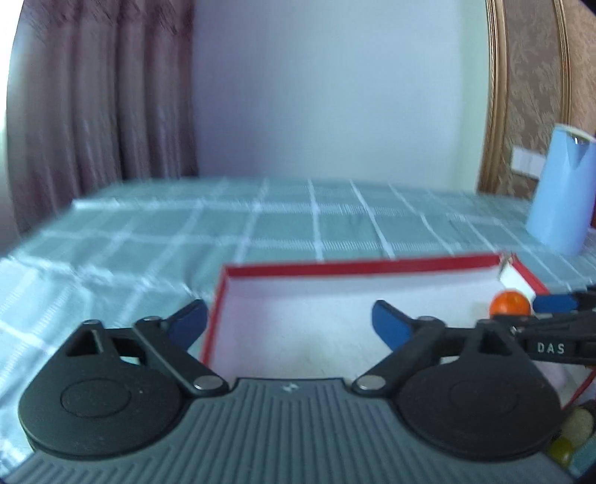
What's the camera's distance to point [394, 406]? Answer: 52 millimeters
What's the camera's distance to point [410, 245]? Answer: 345 millimeters
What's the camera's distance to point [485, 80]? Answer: 694 millimeters
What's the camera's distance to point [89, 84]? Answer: 561 millimeters
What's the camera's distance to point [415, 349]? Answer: 74 millimeters
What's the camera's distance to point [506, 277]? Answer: 253 millimeters
